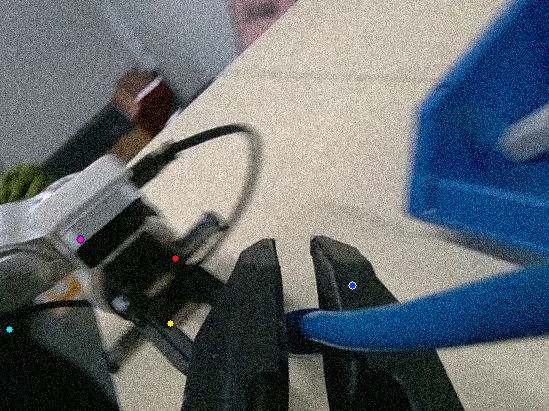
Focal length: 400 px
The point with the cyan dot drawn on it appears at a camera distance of 286 mm.
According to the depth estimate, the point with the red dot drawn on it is 206 mm from the camera.
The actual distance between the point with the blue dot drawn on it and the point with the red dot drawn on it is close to 149 mm.
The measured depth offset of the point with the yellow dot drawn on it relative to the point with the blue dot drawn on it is 136 mm.
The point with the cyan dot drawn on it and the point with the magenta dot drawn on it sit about 160 mm from each other.
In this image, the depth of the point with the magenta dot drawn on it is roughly 192 mm.
